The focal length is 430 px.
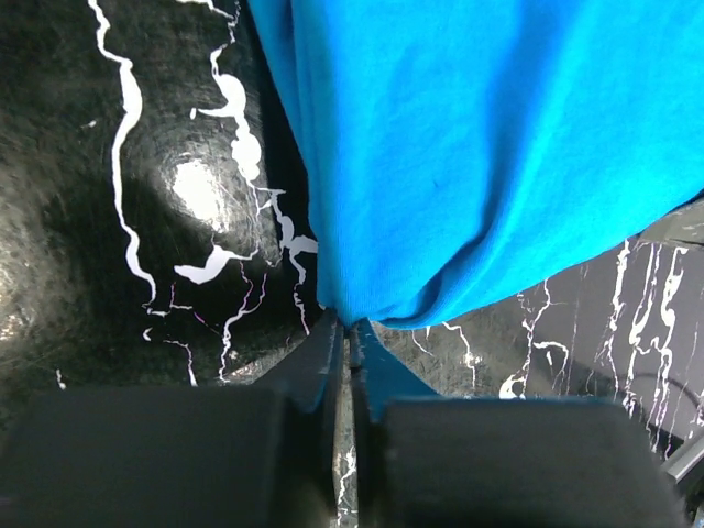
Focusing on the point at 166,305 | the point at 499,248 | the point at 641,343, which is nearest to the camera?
the point at 166,305

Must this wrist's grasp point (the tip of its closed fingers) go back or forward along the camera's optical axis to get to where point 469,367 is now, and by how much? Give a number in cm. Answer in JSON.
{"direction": "forward", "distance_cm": 5.4}

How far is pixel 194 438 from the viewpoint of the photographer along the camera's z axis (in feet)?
0.118

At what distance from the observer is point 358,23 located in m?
0.120

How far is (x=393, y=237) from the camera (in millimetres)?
142

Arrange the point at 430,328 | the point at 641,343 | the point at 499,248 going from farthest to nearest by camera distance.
the point at 641,343 > the point at 430,328 > the point at 499,248

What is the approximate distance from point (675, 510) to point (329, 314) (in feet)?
0.377

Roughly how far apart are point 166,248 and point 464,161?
100mm

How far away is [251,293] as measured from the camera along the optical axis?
0.135 metres

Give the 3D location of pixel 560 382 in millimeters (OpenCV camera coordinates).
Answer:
(123, 68, 254)

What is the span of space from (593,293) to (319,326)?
19.2 cm

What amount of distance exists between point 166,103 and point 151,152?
13 mm

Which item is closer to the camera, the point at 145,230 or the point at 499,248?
the point at 145,230

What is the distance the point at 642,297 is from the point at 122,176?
31.0 cm

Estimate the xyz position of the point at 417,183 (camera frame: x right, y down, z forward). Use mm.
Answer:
(21, -28, 142)

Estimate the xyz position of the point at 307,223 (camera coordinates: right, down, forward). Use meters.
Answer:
(-0.015, -0.014, 0.139)

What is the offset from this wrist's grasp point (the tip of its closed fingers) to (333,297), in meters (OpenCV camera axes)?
(-0.004, -0.010, -0.011)

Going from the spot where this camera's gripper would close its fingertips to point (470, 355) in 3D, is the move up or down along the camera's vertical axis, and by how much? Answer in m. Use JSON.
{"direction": "down", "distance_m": 0.022}

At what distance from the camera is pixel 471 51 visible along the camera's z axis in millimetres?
139

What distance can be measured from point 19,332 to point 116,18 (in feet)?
0.260

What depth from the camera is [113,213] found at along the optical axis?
109mm

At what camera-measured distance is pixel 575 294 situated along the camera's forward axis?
9.33 inches

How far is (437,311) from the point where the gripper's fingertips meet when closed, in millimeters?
35

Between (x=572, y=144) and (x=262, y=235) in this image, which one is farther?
(x=572, y=144)

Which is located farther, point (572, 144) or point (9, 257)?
point (572, 144)

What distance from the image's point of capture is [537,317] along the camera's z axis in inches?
8.76

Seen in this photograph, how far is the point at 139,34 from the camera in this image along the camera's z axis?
102 millimetres
